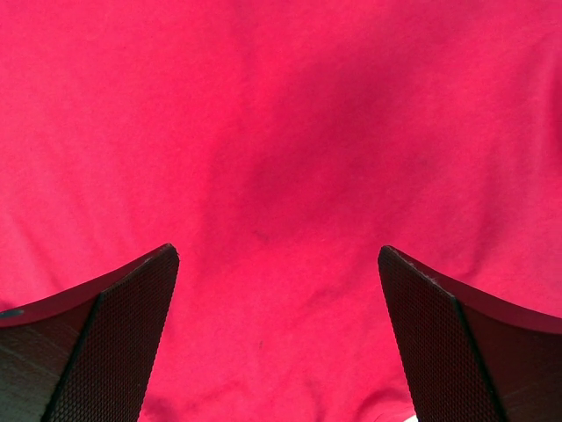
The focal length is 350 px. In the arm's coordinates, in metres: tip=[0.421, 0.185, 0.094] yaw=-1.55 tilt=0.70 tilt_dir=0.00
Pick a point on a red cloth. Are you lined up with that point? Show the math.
Red cloth: pixel (279, 140)
Where the gripper would land if lowered vertically: (276, 218)
Error right in the image ≈ 0.002 m
Error up in the image ≈ 0.050 m
Image right, in the arm's axes = (cos(yaw), sin(yaw)) = (cos(-1.55), sin(-1.55)) = (0.021, -1.000)
Image up, in the arm's axes = (-sin(yaw), cos(yaw)) = (1.000, 0.021)
Move = error right * image right + error up * image up = 0.002 * (0.021, -1.000) + 0.050 * (1.000, 0.021) = (0.050, -0.001) m
New position = tip + move = (0.421, 0.185) + (0.050, -0.001) = (0.471, 0.184) m
Length of the move = sqrt(0.050^2 + (-0.001)^2) = 0.050 m
Lined up (within 0.02 m)? 0.050 >= 0.02, so no
